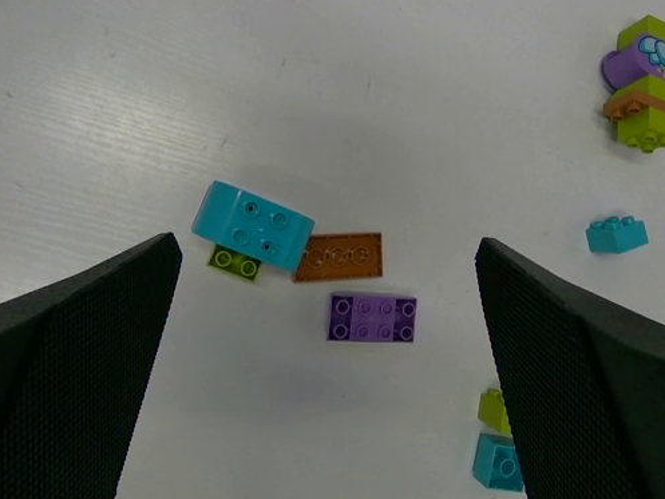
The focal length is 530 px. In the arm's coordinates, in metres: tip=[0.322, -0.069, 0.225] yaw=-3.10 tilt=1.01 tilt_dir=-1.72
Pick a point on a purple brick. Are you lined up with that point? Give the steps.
Purple brick: pixel (361, 316)
Going straight down, the gripper lands at: (260, 240)
Offset right in the picture ≈ 0.079 m
Offset up in the picture ≈ -0.051 m
Picture right, in the arm's axes = (cos(yaw), sin(yaw)) = (cos(-3.10), sin(-3.10)) = (-0.999, -0.042)
Picture up, in the arm's axes = (-sin(yaw), cos(yaw)) = (0.042, -0.999)
Move = offset right · picture right + offset up · picture up = 0.079 · (-0.999, -0.042) + (-0.051) · (0.042, -0.999) = (-0.081, 0.048) m
New position = tip + move = (0.322, -0.069) + (-0.081, 0.048) = (0.241, -0.021) m
Distance to move = √((-0.081)² + 0.048²) = 0.094 m
Lined up (within 0.02 m)? 0.094 ≥ 0.02, so no
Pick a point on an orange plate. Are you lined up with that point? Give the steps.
Orange plate: pixel (352, 256)
Going straight down, the gripper lands at: (260, 240)
Offset right in the picture ≈ 0.074 m
Offset up in the picture ≈ -0.011 m
Picture right, in the arm's axes = (cos(yaw), sin(yaw)) = (cos(-3.10), sin(-3.10)) = (-0.999, -0.042)
Picture up, in the arm's axes = (-sin(yaw), cos(yaw)) = (0.042, -0.999)
Move = offset right · picture right + offset up · picture up = 0.074 · (-0.999, -0.042) + (-0.011) · (0.042, -0.999) = (-0.074, 0.008) m
New position = tip + move = (0.322, -0.069) + (-0.074, 0.008) = (0.248, -0.061) m
Distance to move = √((-0.074)² + 0.008²) = 0.074 m
Lined up (within 0.02 m)? 0.074 ≥ 0.02, so no
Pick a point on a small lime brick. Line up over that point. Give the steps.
Small lime brick: pixel (491, 410)
Going straight down, the gripper lands at: (260, 240)
Offset right in the picture ≈ 0.184 m
Offset up in the picture ≈ -0.124 m
Picture right, in the arm's axes = (cos(yaw), sin(yaw)) = (cos(-3.10), sin(-3.10)) = (-0.999, -0.042)
Picture up, in the arm's axes = (-sin(yaw), cos(yaw)) = (0.042, -0.999)
Move = offset right · picture right + offset up · picture up = 0.184 · (-0.999, -0.042) + (-0.124) · (0.042, -0.999) = (-0.189, 0.116) m
New position = tip + move = (0.322, -0.069) + (-0.189, 0.116) = (0.133, 0.047) m
Distance to move = √((-0.189)² + 0.116²) = 0.222 m
Lined up to begin with (within 0.02 m)? 0.222 ≥ 0.02, so no
